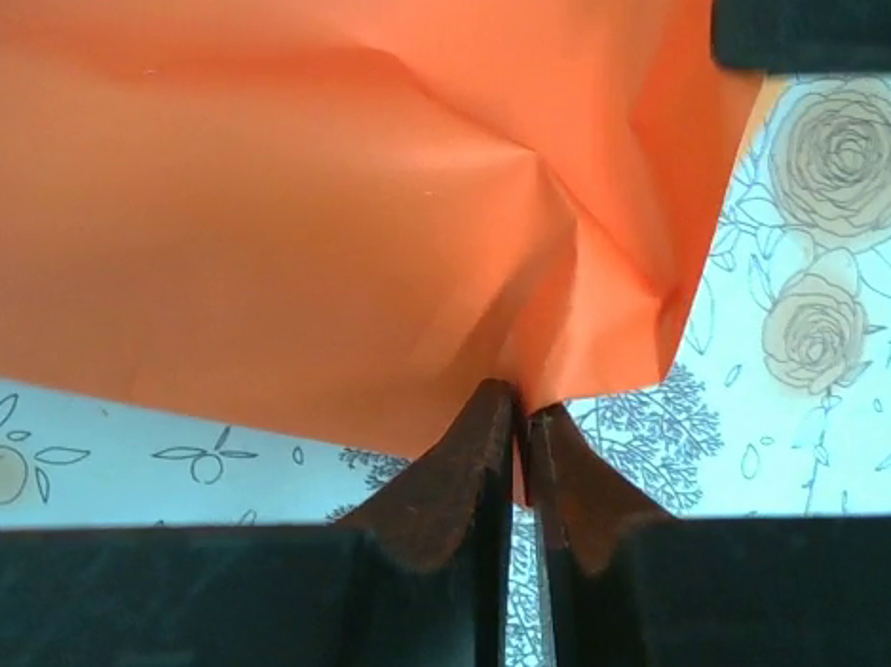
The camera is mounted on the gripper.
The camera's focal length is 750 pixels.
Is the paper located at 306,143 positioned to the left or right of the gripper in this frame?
From what I can see, left.
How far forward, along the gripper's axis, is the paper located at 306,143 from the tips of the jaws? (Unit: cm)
3 cm from the fingertips.
